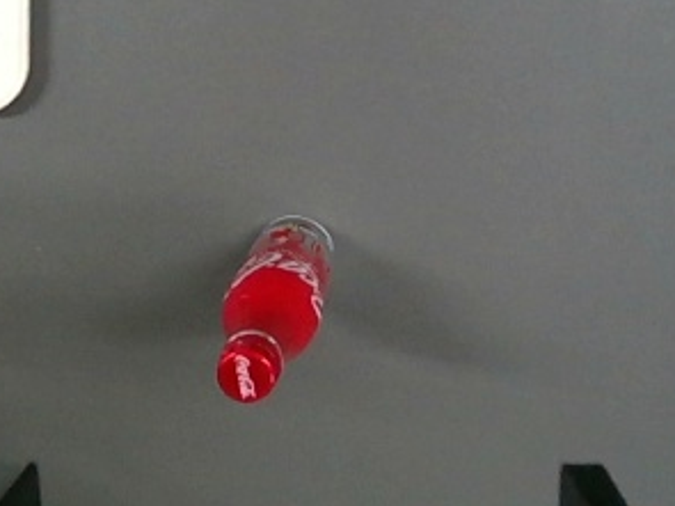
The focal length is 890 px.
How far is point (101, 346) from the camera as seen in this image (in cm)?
61.5

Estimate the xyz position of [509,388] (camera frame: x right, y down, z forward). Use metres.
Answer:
(0.116, 0.090, 0.606)

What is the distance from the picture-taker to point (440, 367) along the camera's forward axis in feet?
1.984

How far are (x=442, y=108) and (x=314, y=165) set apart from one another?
0.295 feet

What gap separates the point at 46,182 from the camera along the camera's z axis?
22.96 inches

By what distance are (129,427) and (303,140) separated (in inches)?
9.43

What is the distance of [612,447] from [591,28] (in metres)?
0.285

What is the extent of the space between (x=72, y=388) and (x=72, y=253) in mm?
99

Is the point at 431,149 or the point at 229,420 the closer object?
the point at 431,149

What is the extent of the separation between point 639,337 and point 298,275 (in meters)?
0.254

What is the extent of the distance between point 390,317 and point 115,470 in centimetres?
22.8

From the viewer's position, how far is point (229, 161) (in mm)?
572

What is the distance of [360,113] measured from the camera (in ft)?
1.831

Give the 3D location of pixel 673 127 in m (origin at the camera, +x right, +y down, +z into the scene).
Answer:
(0.212, -0.080, 0.549)

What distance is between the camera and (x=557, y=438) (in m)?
0.614

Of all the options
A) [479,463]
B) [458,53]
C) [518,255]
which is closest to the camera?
[458,53]

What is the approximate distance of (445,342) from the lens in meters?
0.599

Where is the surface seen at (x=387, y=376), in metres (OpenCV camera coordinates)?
(0.034, 0.083, 0.609)

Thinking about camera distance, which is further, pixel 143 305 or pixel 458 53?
pixel 143 305

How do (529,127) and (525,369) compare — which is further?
(525,369)

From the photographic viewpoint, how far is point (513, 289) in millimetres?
586

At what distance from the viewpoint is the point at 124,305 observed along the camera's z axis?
606mm

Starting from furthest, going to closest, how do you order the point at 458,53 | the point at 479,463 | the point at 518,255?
the point at 479,463
the point at 518,255
the point at 458,53
